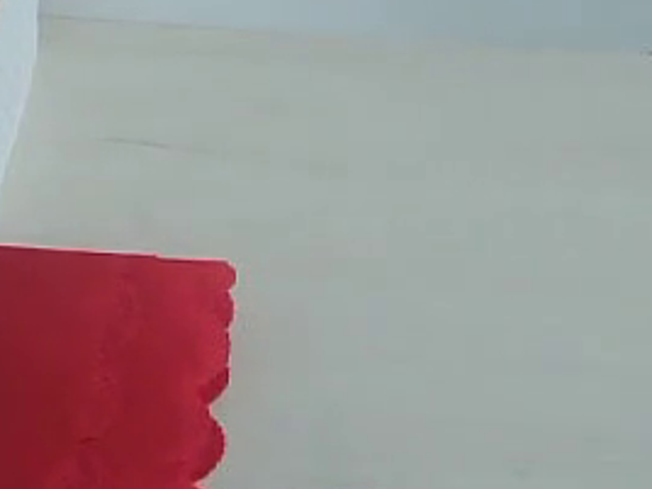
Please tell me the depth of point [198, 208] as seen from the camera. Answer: 51.9 cm
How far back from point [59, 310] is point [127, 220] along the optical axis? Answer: 7.7 cm
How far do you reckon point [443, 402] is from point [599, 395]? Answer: 5.8 cm
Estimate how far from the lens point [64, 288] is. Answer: 43.8 cm
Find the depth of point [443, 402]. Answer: 42.3 cm
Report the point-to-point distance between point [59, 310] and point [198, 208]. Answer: 10.7 cm
